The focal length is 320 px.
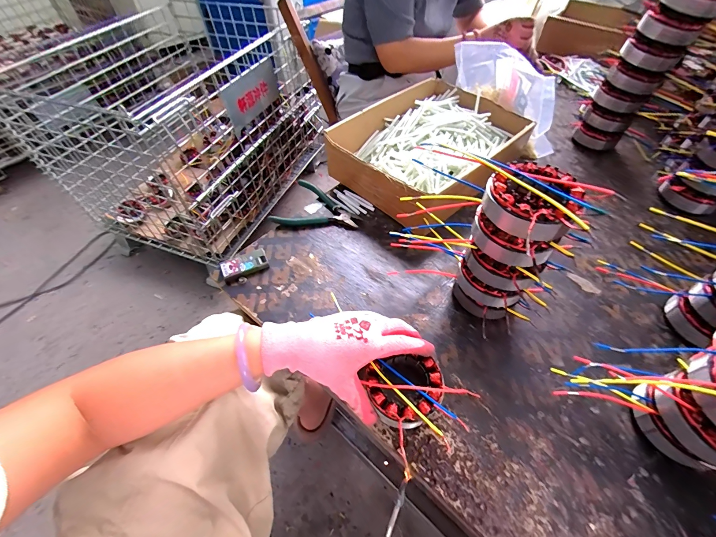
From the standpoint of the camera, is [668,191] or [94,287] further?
[94,287]

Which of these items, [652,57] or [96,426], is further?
[652,57]

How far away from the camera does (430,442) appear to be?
34.4 cm

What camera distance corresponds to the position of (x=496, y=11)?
3.054 feet

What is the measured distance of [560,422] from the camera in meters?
0.356

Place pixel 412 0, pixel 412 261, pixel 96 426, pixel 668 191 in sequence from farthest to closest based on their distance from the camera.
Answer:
pixel 412 0 → pixel 668 191 → pixel 412 261 → pixel 96 426

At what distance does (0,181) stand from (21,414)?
1.941 m

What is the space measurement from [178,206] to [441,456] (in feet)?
4.056

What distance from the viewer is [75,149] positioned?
1.041 meters

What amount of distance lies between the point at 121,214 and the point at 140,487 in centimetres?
109.0

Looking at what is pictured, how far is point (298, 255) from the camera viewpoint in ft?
1.628

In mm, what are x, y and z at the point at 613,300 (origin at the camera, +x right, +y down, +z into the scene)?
(365, 46, 455)

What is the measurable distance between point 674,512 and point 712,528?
31mm

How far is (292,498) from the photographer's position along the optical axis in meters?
0.761

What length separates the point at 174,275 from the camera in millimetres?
1199

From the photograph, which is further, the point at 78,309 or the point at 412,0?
the point at 78,309

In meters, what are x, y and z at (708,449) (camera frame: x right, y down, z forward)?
(0.316, 0.163, 0.287)

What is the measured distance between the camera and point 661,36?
0.518 m

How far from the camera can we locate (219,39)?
1.220 meters

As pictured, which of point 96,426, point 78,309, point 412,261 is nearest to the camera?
point 96,426

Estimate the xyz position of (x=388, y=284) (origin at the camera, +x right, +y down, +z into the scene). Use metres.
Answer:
(0.045, 0.023, 0.469)

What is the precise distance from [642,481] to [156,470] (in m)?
0.482

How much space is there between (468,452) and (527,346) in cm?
15.5
